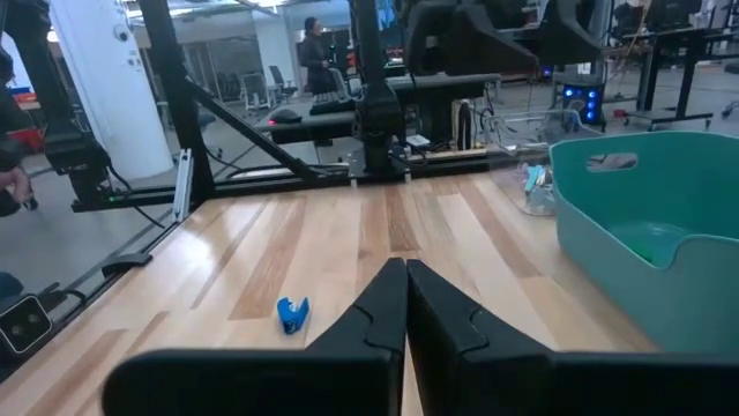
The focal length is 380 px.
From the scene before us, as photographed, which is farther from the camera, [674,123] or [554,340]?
[674,123]

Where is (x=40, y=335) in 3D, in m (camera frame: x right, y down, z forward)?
(-0.334, 0.126, 0.375)

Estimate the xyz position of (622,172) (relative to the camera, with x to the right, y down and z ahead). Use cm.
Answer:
(30.6, -4.6, 45.5)

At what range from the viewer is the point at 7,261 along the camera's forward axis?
7.993 ft

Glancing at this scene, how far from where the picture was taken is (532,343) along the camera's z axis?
0.061m

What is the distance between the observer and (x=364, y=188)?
0.732 m

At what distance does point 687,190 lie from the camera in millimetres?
433

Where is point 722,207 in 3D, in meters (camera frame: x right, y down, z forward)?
(0.377, -0.004, 0.402)

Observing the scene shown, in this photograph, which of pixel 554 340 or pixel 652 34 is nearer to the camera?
pixel 554 340

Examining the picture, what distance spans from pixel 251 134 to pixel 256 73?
411.1cm

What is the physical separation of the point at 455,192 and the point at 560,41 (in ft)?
1.131

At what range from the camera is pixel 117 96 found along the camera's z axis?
347.6 cm

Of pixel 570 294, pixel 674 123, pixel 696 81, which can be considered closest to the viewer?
pixel 570 294

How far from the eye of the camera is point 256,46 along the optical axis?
4.300 metres

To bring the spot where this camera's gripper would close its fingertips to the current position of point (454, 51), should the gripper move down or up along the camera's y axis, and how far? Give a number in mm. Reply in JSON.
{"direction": "up", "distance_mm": 160}

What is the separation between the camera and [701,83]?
154.18 inches

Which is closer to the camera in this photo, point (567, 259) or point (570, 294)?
point (570, 294)

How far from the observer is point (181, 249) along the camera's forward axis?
0.561 m

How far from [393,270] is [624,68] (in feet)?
14.990

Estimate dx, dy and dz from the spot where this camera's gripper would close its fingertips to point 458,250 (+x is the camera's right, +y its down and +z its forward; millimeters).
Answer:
(99, 31, 366)

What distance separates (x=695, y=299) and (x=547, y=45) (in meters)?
0.244

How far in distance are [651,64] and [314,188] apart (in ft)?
13.168

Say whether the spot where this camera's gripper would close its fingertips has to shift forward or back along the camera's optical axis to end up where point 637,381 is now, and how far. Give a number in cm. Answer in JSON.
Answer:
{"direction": "back", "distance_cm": 7.4}

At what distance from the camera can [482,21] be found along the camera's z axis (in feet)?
1.041

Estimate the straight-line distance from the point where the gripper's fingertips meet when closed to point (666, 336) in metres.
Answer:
0.280

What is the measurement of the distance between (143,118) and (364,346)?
4258mm

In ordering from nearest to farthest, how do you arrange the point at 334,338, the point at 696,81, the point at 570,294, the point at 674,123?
the point at 334,338
the point at 570,294
the point at 674,123
the point at 696,81
